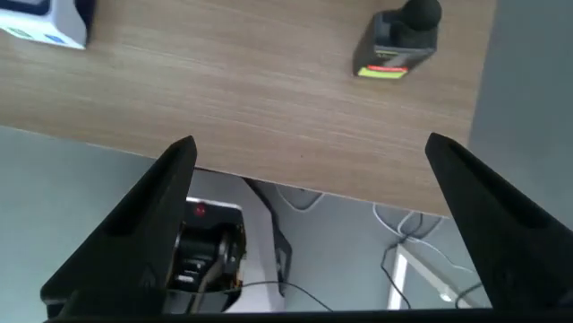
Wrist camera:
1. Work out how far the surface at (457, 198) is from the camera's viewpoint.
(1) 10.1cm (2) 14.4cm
1
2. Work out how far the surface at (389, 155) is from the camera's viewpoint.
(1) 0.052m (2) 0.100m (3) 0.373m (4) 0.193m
3
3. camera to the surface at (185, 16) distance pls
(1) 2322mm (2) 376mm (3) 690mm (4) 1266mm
2
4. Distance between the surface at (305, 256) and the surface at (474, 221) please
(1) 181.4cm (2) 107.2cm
2
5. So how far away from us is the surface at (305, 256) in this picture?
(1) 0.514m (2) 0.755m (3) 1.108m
3
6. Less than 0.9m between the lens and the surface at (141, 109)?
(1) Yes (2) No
1
